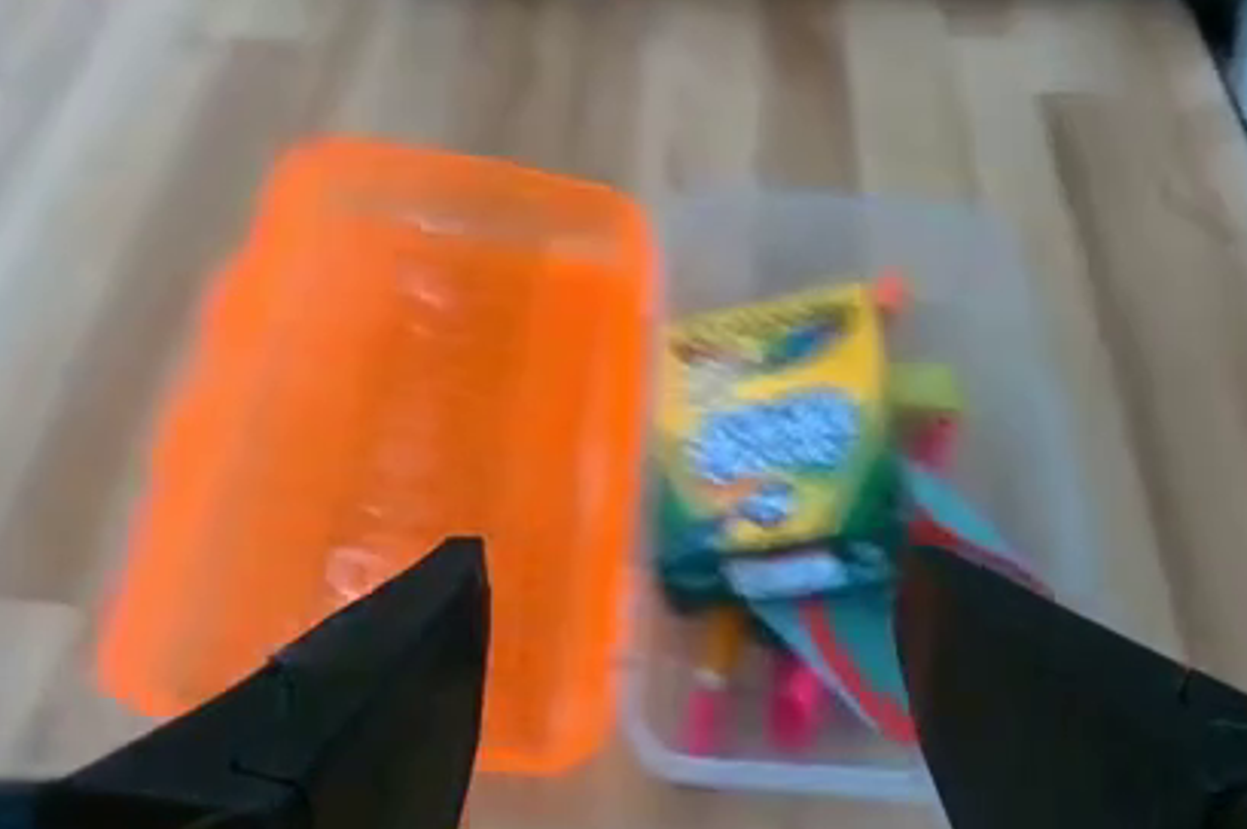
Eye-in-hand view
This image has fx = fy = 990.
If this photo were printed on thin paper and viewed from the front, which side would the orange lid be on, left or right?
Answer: Left.
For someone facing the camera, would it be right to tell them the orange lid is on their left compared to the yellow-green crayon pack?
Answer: No.
